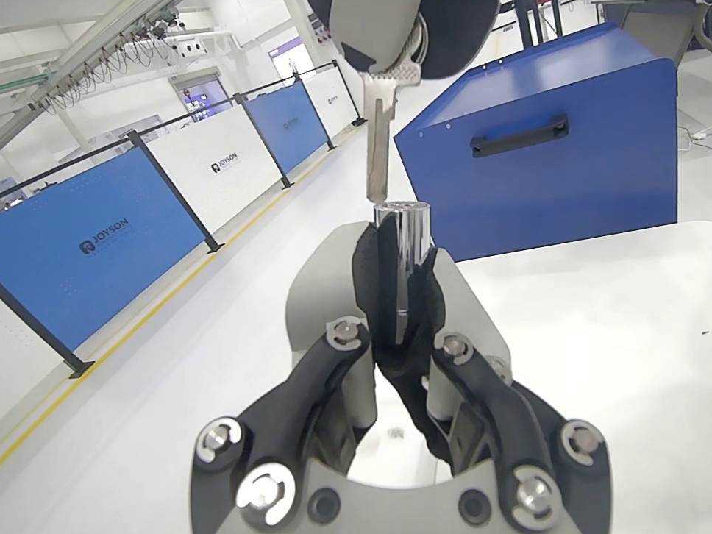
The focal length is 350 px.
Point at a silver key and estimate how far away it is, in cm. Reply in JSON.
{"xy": [375, 137], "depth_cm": 12.1}
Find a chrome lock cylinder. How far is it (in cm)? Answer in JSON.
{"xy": [404, 246], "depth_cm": 12.2}
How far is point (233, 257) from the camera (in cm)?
302.8
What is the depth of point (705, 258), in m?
0.420
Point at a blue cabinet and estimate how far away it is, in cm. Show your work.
Position in the image: (542, 143)
Opposite edges: (404, 166), (676, 116)
Span in pixels = sqrt((676 - 404)**2 + (166 - 116)**2) = 277 px
Actual span ~ 40.3 cm
Distance from the camera = focal length * actual span / span in pixels = 350 * 40.3 / 277 = 50.9 cm
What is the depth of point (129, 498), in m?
1.210
